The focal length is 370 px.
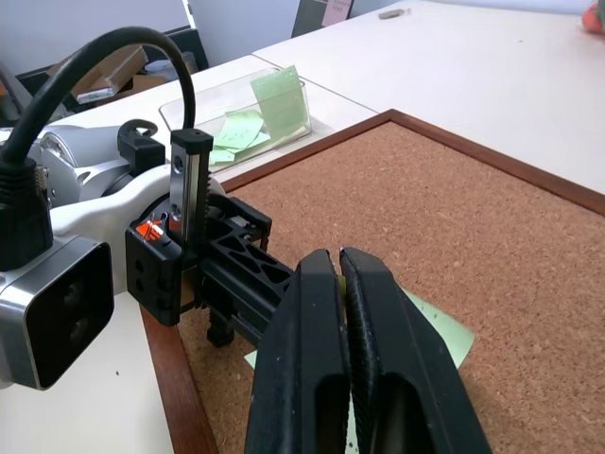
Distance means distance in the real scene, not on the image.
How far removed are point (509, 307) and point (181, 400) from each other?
17.4 centimetres

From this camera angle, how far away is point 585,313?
17.8 cm

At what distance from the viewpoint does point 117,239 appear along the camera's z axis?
149mm

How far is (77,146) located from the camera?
182 millimetres

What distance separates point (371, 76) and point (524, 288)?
38.1 centimetres

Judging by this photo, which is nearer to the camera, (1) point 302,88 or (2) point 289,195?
(2) point 289,195

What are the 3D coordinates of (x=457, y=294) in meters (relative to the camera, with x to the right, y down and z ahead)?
(0.088, 0.037, 0.201)

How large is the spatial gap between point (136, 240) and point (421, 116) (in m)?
0.326

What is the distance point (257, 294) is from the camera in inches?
5.41

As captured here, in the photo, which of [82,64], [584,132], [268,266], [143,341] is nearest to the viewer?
[82,64]

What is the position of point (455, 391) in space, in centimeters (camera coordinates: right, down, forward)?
(2.5, 2.5, 5.7)

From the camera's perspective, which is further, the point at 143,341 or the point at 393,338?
the point at 143,341

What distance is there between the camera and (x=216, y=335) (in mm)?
204

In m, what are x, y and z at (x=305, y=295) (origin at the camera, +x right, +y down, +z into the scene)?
(0.002, 0.013, 0.071)

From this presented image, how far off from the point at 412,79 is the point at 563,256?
0.322 meters

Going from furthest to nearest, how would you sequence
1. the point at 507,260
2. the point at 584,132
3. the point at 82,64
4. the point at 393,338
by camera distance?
the point at 584,132, the point at 507,260, the point at 82,64, the point at 393,338

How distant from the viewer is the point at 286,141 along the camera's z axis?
0.397 metres

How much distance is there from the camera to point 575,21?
507mm

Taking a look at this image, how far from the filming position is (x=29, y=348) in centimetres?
11.2

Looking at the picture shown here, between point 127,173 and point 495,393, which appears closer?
point 495,393

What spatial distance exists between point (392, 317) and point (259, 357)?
2.5cm

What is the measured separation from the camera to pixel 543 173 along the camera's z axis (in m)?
0.260

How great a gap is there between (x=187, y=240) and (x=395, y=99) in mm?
356
